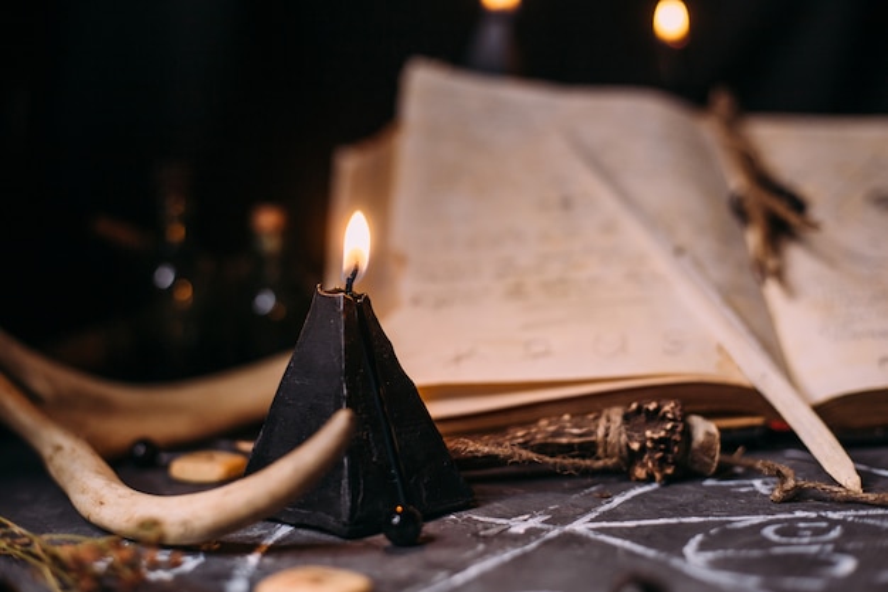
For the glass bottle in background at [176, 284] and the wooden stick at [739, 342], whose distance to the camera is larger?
From the camera's viewpoint, the farther of the glass bottle in background at [176, 284] and the wooden stick at [739, 342] is the glass bottle in background.
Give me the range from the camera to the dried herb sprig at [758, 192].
The depth of the dried herb sprig at [758, 192] is 81.7 centimeters.
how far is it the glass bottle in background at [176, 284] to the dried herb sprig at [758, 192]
The actual distance between the glass bottle in background at [176, 284] and the dried herb sprig at [758, 192] is close to 35.6 centimeters.
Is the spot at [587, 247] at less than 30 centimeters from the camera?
nope
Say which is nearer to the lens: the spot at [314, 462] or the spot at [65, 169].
Of the spot at [314, 462] and the spot at [65, 169], the lower depth value goes to the spot at [314, 462].
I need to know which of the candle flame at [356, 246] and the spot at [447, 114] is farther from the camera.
In terms of distance to the camera, between the candle flame at [356, 246] and the spot at [447, 114] the larger belongs to the spot at [447, 114].
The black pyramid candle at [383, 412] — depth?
The z-distance from the camera to the black pyramid candle at [383, 412] is 61.7 centimeters.
